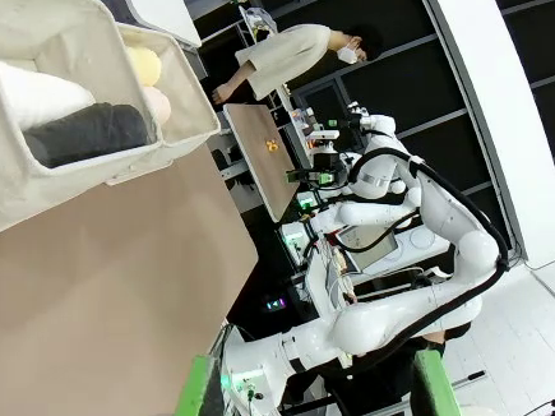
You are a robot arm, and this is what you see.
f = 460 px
How far is the surface at [476, 49] from me, looking through this camera? I need it in m.
3.69

I'd like to know the distance between the surface at [44, 109] and the surface at [166, 402]. I need it in m.
0.40

i need the depth for the surface at [44, 109]
I need it in m.
0.46

Please tell me the depth of the surface at [544, 121] as seen from the camera. I need it in m.
3.83

If you measured from the camera, would the surface at [126, 292] or the surface at [518, 116] be closer?
surface at [126, 292]

Say the depth of the surface at [166, 402]. I need it in m.
0.57

